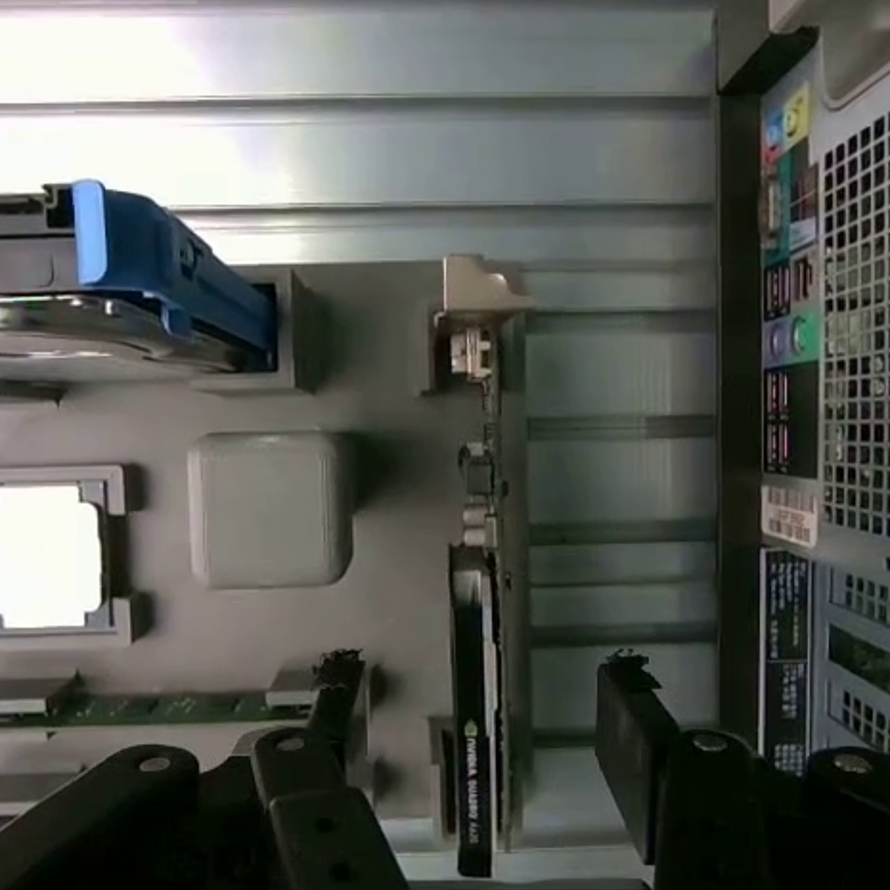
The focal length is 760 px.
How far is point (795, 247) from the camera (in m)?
0.24
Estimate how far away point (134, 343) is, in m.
0.16
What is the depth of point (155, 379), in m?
0.27
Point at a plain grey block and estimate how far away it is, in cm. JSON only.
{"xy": [270, 496], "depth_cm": 13.7}
